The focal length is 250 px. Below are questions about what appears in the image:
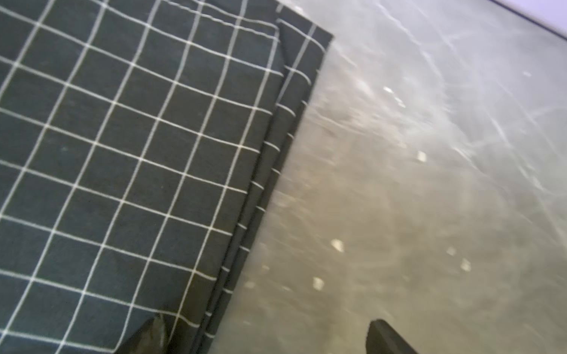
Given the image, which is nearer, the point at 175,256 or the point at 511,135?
the point at 175,256

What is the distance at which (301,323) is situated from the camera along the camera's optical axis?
0.101 m

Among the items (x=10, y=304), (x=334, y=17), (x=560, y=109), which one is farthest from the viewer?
(x=560, y=109)

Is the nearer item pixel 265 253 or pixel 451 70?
pixel 265 253

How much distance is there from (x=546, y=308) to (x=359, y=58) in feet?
0.470

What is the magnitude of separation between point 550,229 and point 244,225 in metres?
0.153

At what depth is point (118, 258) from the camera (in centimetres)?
8.8

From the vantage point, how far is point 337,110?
0.393ft

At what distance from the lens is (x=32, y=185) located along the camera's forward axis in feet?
0.276

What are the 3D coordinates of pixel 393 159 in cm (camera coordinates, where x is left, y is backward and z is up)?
(-5.0, -12.3, 0.7)

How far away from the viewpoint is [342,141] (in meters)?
0.118

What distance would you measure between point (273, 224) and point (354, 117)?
0.059 meters

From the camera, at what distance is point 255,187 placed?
10.5 centimetres

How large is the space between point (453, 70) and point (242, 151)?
11.5 centimetres

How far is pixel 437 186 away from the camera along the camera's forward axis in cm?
12.7

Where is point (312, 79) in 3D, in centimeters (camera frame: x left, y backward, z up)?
(-1.3, -11.9, 4.1)

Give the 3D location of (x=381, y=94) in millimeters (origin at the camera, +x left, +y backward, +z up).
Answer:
(-46, -127, 36)

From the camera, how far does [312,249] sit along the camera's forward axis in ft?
0.352

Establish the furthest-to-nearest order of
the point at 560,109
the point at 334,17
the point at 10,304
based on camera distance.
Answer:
the point at 560,109, the point at 334,17, the point at 10,304

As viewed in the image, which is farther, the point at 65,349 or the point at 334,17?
the point at 334,17

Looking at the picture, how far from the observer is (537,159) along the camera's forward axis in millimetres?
144

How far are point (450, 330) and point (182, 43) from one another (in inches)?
6.51

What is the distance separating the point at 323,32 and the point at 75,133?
11.4 centimetres
